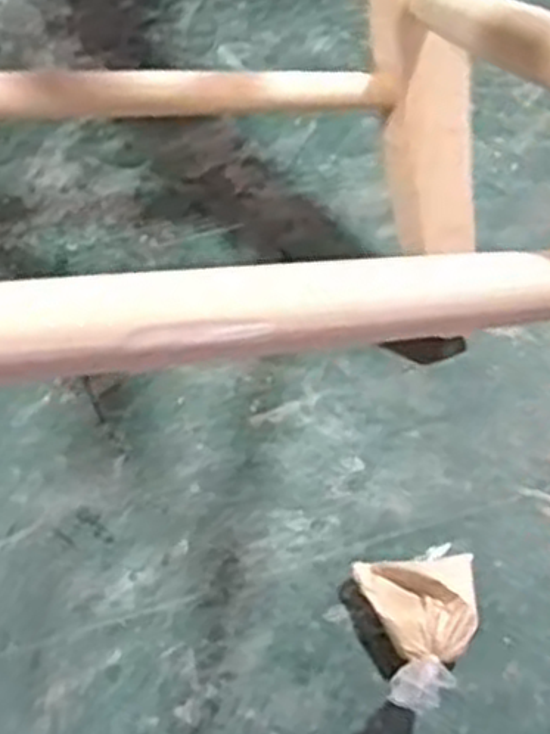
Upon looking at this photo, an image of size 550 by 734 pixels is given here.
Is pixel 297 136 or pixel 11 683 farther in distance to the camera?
pixel 297 136

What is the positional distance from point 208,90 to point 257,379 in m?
0.176

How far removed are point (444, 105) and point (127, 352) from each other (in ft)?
1.245

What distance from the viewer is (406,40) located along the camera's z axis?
57.5 cm

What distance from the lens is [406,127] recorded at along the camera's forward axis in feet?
1.956

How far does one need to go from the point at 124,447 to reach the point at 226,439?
0.203 feet

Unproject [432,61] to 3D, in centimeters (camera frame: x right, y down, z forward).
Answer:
(8.5, -16.5, 58.0)

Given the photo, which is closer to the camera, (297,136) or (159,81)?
(159,81)

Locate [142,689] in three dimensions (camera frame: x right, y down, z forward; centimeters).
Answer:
(-7.3, 17.7, 58.3)

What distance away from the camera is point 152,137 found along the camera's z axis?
74.4 cm

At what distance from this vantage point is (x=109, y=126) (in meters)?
0.745

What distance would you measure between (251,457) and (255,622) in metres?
0.099

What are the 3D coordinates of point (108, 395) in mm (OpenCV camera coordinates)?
(-103, 18, 662)

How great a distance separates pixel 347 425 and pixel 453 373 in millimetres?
75

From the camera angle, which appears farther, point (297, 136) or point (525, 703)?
point (297, 136)

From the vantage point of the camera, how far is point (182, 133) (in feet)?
2.448

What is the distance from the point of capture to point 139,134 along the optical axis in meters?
0.743

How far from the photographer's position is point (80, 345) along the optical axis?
0.263 meters

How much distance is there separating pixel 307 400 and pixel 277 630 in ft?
0.463

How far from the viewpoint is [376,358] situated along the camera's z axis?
0.672 metres

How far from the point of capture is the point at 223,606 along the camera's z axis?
600mm
